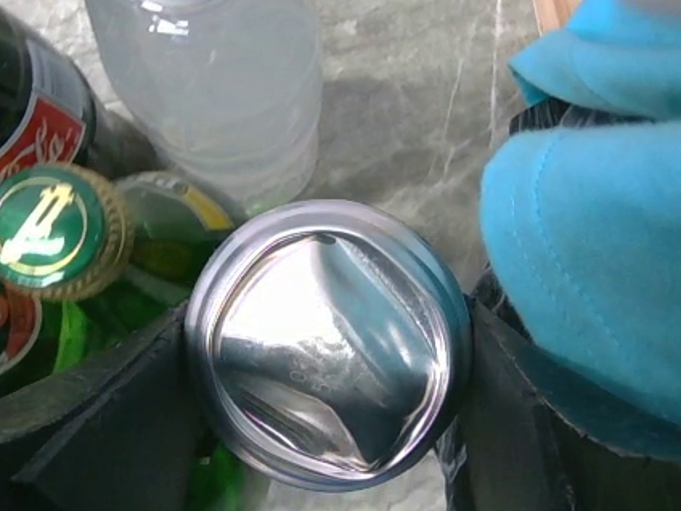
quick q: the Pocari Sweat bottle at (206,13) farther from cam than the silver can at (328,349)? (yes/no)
Yes.

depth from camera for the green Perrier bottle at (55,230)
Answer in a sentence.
In camera coordinates, the green Perrier bottle at (55,230) has a depth of 125 mm.

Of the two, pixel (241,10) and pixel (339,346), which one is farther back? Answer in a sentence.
Between pixel (241,10) and pixel (339,346), the object deeper in the scene is pixel (241,10).

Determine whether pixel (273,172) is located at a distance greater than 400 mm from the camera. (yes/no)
No.

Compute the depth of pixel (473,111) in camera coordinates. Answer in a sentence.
In camera coordinates, pixel (473,111) has a depth of 324 mm.

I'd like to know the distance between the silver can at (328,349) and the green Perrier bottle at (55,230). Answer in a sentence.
Measured in 3D, the distance from the silver can at (328,349) to the green Perrier bottle at (55,230) is 59 mm.

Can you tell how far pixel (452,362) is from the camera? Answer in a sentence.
The z-distance from the camera to pixel (452,362) is 117 mm.

